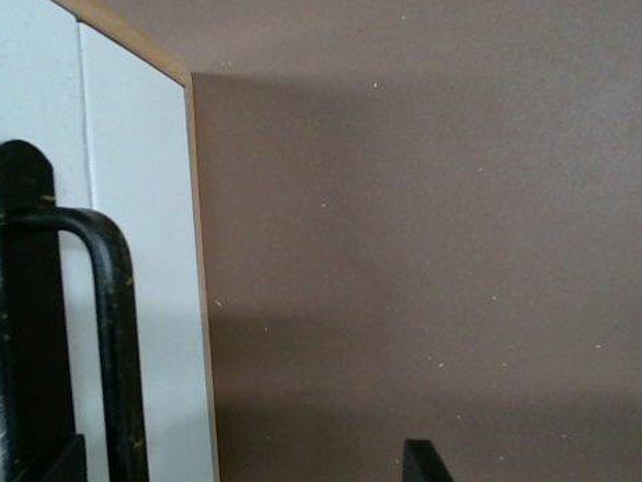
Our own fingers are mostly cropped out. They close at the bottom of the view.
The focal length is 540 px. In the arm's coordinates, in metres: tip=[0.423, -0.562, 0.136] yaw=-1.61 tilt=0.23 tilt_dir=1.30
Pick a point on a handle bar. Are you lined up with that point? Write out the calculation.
Handle bar: pixel (116, 388)
Spot straight below the gripper: (317, 366)
Error right in the picture: about -0.033 m
Error up in the picture: about 0.029 m, ignoring height (the point only appears below the landing spot because of the viewpoint)
Picture right, in the arm's axes = (cos(yaw), sin(yaw)) = (cos(-1.61), sin(-1.61)) = (-0.039, -0.999)
Picture up, in the arm's axes = (-sin(yaw), cos(yaw)) = (0.999, -0.039)
Move = error right * picture right + error up * picture up = -0.033 * (-0.039, -0.999) + 0.029 * (0.999, -0.039) = (0.030, 0.032) m
Target = tip + move = (0.423, -0.562) + (0.030, 0.032) = (0.453, -0.530) m
Distance to move = sqrt(0.030^2 + 0.032^2) = 0.044 m
Lined up (within 0.02 m)? 0.044 >= 0.02, so no
